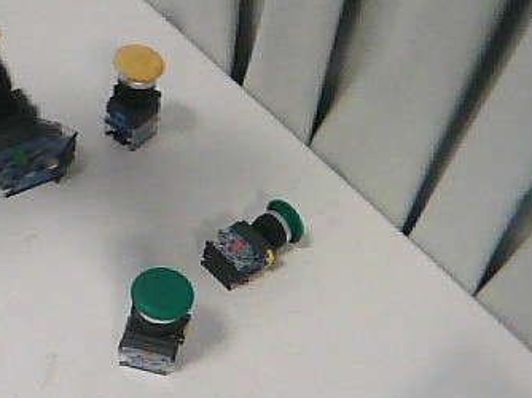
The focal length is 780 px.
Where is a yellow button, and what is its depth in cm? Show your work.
Pixel: (139, 64)
Edges: (115, 63), (164, 63)
Size in pixels = 164 - 115 = 49 px
True size ≈ 3.6 cm
Distance = focal length × true size / size in pixels = 780 × 3.6 / 49 = 57.3 cm
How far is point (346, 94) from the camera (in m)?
0.65
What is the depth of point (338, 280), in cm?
62.8
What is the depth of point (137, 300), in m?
0.47
